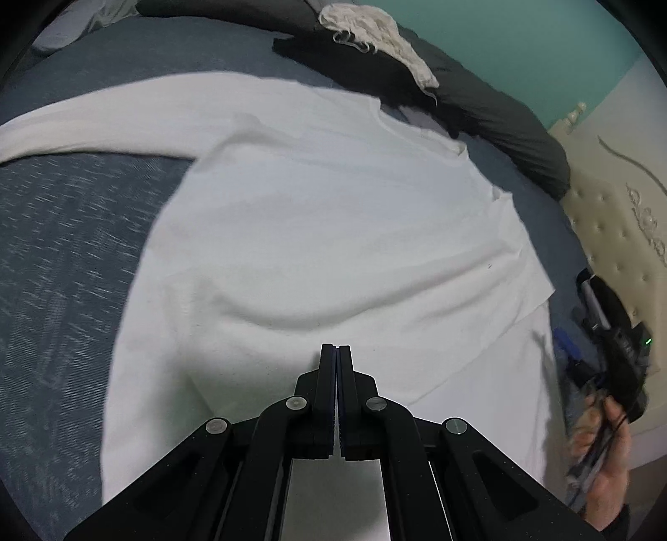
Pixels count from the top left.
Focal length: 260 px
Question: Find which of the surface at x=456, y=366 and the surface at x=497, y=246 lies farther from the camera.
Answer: The surface at x=497, y=246

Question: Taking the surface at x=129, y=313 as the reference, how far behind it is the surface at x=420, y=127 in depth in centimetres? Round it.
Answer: 29 centimetres

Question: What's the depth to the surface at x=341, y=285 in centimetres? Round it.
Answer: 15 centimetres

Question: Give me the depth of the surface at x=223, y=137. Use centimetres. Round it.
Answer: 15 centimetres

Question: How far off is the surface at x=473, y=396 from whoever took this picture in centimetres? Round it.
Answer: 16 centimetres

